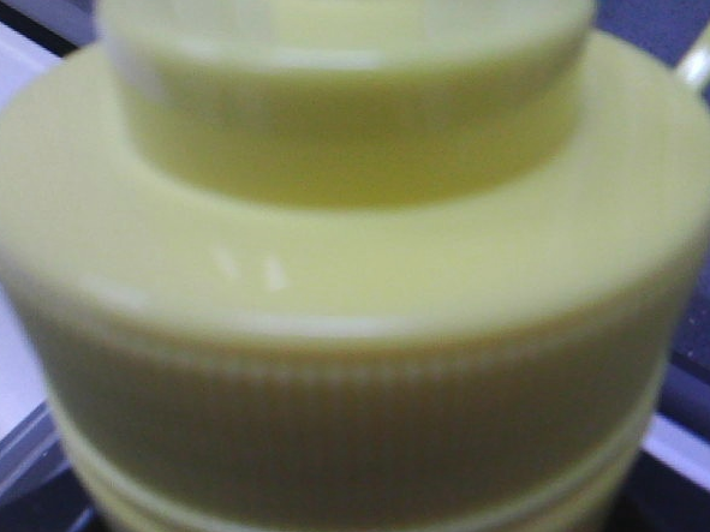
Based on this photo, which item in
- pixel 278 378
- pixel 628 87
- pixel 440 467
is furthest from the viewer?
pixel 628 87

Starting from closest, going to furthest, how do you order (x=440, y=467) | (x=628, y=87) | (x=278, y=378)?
1. (x=278, y=378)
2. (x=440, y=467)
3. (x=628, y=87)

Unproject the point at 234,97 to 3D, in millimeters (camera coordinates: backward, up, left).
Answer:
(-77, 22, 16)

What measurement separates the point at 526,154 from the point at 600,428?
3.8 centimetres

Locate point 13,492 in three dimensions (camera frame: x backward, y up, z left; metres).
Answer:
(-0.239, -0.090, 0.135)

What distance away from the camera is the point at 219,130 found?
0.08 metres

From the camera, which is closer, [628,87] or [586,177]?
[586,177]

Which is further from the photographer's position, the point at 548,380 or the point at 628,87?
the point at 628,87

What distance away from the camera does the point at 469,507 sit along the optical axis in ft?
0.23

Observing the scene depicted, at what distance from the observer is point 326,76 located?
76mm

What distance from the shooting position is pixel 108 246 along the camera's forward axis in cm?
6.6

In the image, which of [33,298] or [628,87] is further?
[628,87]

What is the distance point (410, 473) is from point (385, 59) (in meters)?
0.06

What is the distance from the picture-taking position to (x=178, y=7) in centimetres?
9.5

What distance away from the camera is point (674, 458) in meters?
0.33

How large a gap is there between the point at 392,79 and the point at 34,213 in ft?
0.15

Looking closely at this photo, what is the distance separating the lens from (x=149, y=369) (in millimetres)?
57

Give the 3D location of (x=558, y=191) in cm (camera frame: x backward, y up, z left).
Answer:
(-8.2, 1.0, -2.8)

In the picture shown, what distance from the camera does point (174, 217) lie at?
70 mm

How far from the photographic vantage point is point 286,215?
73mm

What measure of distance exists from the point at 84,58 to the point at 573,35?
0.10 m

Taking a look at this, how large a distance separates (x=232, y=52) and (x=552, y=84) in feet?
0.16

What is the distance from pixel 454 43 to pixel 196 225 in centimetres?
4.6
